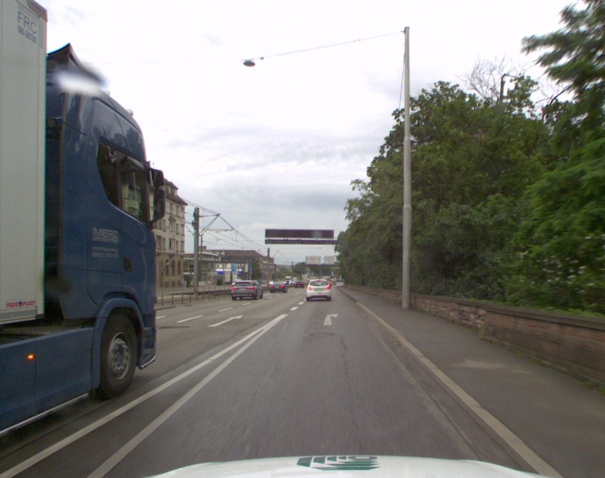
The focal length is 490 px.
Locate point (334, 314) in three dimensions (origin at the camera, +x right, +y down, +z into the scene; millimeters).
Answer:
(1308, 2874, 18637)

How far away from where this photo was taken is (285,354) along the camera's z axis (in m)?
9.10

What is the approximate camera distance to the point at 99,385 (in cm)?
575

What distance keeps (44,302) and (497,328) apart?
7.98 metres

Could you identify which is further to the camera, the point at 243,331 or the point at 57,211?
the point at 243,331

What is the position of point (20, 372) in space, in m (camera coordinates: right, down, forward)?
(-2.53, 1.20, 4.53)

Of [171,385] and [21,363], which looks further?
[171,385]

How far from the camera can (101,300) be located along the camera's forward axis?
5.88 meters

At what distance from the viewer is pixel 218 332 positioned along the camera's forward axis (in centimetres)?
1266

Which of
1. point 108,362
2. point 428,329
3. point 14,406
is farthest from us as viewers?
point 428,329

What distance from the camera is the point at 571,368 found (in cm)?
639

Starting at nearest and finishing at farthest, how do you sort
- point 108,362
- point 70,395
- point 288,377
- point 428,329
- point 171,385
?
point 70,395 < point 108,362 < point 171,385 < point 288,377 < point 428,329

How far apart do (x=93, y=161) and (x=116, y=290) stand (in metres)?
1.83

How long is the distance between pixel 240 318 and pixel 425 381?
1164 centimetres

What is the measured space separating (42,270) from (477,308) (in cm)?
990

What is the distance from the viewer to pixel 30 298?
4.72m

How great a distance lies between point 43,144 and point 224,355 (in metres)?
5.24

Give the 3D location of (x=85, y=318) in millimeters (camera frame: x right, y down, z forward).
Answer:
(-2469, 908, 5757)

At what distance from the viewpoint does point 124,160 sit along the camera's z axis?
6.80 m

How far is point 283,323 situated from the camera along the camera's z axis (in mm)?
15133

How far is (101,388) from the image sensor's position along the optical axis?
5.80 metres

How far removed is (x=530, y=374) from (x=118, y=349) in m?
5.57

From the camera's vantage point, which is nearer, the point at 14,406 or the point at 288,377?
the point at 14,406
